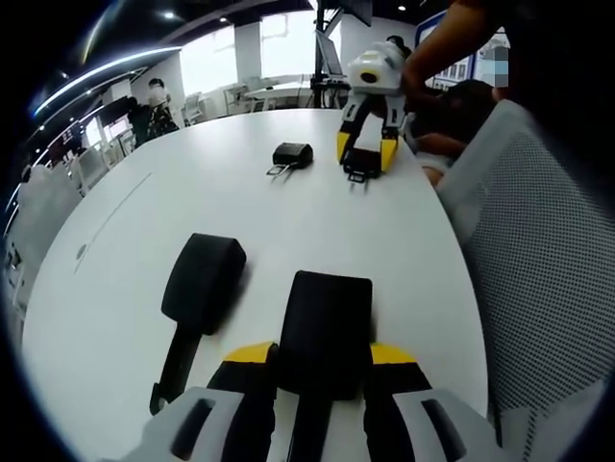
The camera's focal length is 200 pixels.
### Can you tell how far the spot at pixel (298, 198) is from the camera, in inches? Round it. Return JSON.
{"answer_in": 9}

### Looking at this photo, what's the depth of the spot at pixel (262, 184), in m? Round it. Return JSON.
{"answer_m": 0.25}

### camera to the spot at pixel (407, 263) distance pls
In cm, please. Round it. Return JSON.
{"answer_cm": 17}

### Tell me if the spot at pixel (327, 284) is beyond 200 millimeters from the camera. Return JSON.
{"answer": false}

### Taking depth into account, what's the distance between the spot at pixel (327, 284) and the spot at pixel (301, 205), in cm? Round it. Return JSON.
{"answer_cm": 13}

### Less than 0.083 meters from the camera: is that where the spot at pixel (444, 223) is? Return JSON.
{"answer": false}

